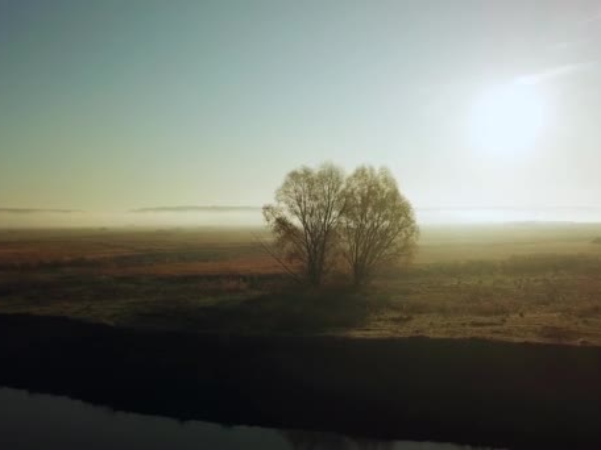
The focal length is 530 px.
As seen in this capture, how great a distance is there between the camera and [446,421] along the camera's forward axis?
899 inches

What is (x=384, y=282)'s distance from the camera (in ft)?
180

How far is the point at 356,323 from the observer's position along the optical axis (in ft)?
108

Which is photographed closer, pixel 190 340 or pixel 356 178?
pixel 190 340

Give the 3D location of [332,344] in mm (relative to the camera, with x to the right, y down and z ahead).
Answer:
(1651, 6136, 27526)

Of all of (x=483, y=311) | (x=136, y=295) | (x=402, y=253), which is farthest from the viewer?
(x=402, y=253)

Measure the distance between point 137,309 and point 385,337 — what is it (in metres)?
18.0

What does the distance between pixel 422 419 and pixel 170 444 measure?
34.9 ft

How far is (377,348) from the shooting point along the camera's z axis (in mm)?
26711

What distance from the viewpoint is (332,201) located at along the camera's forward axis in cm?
5274

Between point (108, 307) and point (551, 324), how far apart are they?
28616mm

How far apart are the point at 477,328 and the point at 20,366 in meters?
25.8

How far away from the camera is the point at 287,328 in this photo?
105 feet

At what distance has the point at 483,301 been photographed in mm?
39455

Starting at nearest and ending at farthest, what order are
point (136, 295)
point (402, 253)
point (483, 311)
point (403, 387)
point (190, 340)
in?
point (403, 387) < point (190, 340) < point (483, 311) < point (136, 295) < point (402, 253)

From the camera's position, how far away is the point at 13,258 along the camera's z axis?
2965 inches

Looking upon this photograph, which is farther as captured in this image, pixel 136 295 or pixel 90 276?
pixel 90 276

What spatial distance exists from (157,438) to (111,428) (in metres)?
2.53

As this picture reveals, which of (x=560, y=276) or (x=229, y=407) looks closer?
(x=229, y=407)

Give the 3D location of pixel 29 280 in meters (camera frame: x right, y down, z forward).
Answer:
(-26.72, 5.54, 51.79)

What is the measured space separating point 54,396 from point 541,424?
23.0 m

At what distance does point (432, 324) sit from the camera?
31.4 meters

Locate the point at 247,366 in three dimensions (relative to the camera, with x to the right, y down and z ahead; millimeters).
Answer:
(-2703, 7164, 26905)
